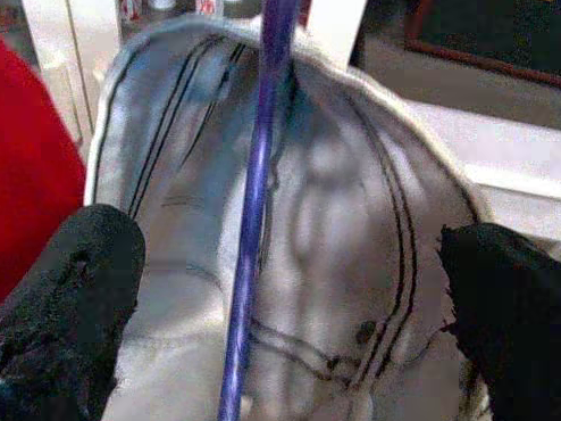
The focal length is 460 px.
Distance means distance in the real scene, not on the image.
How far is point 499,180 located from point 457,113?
0.144 m

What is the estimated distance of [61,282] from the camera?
0.068 meters

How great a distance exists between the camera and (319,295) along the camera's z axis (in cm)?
16.5

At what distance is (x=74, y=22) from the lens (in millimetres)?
584

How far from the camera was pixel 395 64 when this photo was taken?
2.078 feet

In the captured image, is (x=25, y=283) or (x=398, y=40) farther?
(x=398, y=40)

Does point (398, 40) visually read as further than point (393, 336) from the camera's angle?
Yes

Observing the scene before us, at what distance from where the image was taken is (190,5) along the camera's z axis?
0.669m

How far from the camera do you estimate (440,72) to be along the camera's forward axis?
0.631m

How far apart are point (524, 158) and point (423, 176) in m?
0.639

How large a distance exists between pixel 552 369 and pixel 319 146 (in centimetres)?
8.5

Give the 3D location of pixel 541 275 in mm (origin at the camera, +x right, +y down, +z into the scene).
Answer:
(41, 10, 75)

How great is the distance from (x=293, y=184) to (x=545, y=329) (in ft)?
0.306

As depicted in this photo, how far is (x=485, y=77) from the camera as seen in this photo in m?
0.637

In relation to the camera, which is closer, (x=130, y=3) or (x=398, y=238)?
(x=398, y=238)

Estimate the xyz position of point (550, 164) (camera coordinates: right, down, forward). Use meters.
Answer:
(0.377, -0.065, 0.659)

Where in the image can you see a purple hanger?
(260, 187)

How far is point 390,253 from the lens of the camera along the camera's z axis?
126mm
